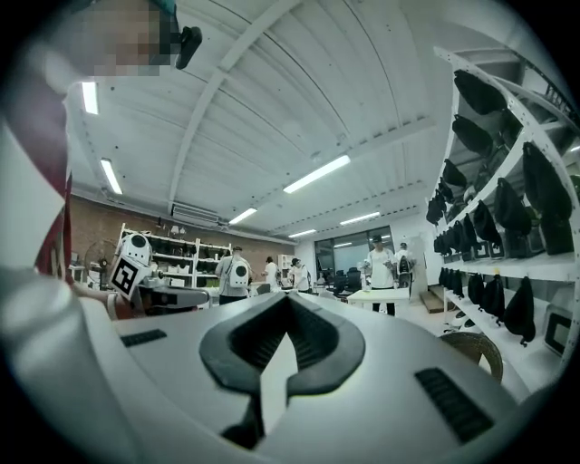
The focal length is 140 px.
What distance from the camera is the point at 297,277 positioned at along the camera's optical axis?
3366 millimetres

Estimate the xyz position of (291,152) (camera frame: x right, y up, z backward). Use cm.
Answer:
(3.6, 117.7, -200.7)

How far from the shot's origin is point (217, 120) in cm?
137.0

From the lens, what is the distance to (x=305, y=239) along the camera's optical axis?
232.95 inches

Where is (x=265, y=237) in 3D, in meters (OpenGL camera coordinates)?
(-0.934, -0.436, -5.456)

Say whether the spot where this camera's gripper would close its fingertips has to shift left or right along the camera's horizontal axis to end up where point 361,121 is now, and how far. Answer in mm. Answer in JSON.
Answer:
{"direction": "right", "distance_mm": 959}

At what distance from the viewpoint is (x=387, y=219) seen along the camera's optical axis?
4411 mm

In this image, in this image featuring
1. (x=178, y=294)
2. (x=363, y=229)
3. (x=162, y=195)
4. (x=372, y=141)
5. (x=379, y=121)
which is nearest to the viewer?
(x=178, y=294)

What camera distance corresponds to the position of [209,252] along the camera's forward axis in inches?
147.14

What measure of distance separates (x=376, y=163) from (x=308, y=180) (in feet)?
4.53

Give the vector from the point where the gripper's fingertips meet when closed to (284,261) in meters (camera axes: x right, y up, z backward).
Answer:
(-0.205, -1.401, -5.566)

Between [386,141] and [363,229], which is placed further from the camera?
[363,229]

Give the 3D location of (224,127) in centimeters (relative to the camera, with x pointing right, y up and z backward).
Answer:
(-86.5, 133.4, -148.9)

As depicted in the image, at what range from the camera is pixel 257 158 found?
2082 mm

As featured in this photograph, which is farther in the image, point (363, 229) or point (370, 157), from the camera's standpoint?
point (363, 229)

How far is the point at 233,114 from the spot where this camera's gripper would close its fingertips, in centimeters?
201.2

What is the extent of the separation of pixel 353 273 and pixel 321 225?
6.931 ft

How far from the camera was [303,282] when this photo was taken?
3.34 metres

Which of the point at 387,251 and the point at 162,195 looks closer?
the point at 387,251

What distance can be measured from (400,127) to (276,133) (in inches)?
69.95

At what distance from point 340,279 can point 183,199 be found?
5593 millimetres

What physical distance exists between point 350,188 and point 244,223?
12.281ft

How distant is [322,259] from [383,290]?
3840mm

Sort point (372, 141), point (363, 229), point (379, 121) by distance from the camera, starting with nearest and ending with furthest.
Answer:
point (379, 121), point (372, 141), point (363, 229)

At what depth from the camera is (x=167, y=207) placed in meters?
3.09

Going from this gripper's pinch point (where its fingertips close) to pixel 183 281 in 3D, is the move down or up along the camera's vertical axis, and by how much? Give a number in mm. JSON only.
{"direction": "down", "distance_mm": 1357}

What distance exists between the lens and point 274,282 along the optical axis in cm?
414.6
